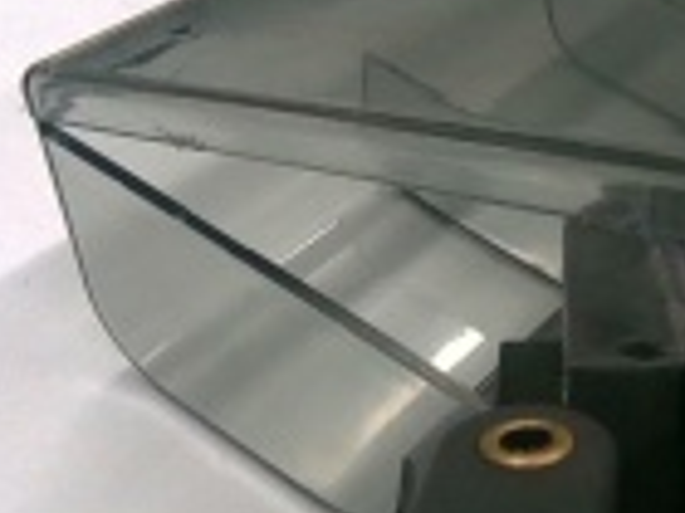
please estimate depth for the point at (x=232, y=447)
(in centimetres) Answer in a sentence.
I'd estimate 16.7 cm.
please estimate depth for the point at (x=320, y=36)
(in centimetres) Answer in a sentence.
I'd estimate 16.3 cm.
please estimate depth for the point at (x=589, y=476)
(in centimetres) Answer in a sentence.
I'd estimate 7.0 cm.
